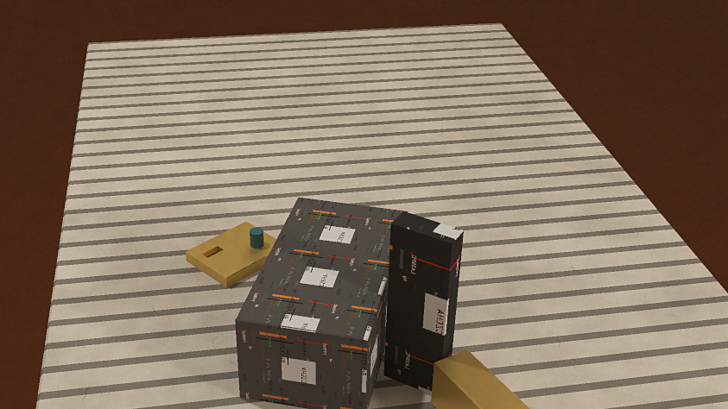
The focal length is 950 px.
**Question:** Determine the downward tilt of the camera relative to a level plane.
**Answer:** 32 deg.

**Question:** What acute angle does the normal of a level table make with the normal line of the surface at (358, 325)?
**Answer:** 0 deg.

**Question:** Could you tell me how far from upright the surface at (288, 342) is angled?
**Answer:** 0 deg.

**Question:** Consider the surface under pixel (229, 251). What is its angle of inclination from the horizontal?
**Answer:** 0 deg.

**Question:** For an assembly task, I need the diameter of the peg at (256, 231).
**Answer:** 1 cm.

